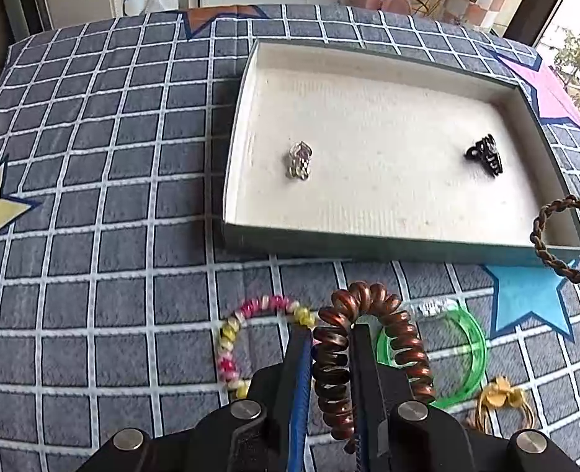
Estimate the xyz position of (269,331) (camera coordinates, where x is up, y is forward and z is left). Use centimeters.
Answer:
(-6.0, 23.6, 1.3)

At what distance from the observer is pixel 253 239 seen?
9.57 inches

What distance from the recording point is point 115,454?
6.2cm

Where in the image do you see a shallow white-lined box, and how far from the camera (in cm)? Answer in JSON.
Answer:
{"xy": [259, 81], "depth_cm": 34.9}

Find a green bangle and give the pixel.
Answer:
[469, 354]

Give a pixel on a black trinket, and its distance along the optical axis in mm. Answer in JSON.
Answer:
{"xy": [487, 153], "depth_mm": 313}

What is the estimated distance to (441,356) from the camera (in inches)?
9.25

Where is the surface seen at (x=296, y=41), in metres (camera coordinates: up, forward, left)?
(0.188, 0.339, -0.003)

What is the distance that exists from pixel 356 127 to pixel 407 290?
6.03 inches

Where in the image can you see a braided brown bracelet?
(569, 242)

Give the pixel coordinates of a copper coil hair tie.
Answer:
(376,304)

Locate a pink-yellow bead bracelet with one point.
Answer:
(228, 354)

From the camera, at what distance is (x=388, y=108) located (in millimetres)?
343

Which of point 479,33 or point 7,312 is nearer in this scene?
point 7,312

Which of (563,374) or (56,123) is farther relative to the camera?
(56,123)

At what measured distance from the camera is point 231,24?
399 mm

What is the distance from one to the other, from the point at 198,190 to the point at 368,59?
211 millimetres

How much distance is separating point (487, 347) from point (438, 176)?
0.485ft

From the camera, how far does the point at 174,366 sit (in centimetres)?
22.0

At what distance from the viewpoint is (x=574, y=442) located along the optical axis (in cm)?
20.1

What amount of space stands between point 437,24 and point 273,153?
0.345 m

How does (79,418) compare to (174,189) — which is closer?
(79,418)

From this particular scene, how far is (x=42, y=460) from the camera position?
0.177 m
